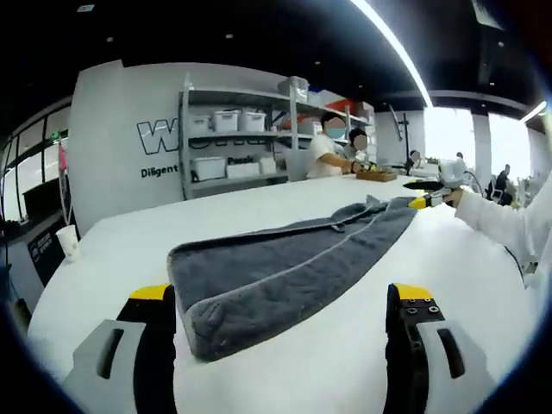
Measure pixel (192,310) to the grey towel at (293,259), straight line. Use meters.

My estimate is 0.18 m.

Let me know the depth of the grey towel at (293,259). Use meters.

Approximately 0.29 m.

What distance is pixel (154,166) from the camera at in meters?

1.97 m.

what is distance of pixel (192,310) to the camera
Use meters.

Estimated at 0.16 m.

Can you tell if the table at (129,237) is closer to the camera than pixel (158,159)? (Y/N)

Y

